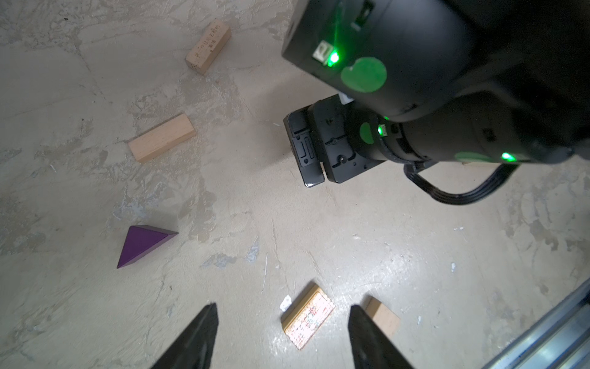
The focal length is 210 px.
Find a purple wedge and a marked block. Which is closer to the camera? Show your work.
Purple wedge: pixel (143, 244), depth ≈ 21.7 cm
Marked block: pixel (209, 46), depth ≈ 28.4 cm
Comparison: 21.7 < 28.4
Answer: purple wedge
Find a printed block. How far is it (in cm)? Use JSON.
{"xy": [308, 316], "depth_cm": 23.4}
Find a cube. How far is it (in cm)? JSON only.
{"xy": [383, 317], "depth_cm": 23.8}
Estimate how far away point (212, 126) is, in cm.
27.8
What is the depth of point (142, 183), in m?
0.257
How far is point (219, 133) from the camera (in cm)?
27.7
